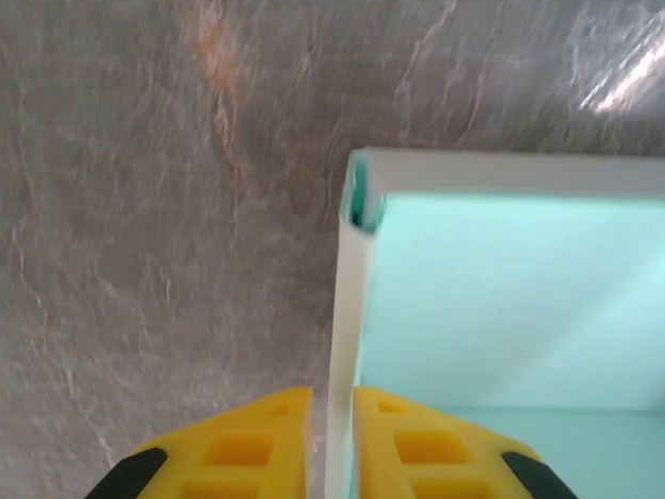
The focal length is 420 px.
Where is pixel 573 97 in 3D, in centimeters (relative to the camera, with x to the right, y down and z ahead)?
(6.0, -3.8, 10.4)

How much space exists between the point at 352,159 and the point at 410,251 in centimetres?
3.3

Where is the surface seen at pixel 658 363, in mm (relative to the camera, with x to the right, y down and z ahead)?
(116, 41, 148)

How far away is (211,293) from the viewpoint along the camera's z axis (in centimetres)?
13.4

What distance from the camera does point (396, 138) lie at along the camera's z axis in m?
0.11

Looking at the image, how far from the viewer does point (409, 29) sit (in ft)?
0.31

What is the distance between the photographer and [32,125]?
4.16 inches

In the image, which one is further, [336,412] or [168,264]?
[168,264]

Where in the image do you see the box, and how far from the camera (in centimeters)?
[502, 302], 13.2 centimeters

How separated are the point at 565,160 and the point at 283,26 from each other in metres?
0.08

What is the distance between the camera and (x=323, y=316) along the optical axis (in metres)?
0.14

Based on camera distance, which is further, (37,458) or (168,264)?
(37,458)

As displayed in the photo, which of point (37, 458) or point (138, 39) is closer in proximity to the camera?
point (138, 39)

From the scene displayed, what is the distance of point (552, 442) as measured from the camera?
149 mm

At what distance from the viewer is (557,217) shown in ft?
0.38

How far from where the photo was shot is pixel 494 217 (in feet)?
0.38

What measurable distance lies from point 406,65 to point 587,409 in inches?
5.76

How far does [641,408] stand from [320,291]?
0.14 meters
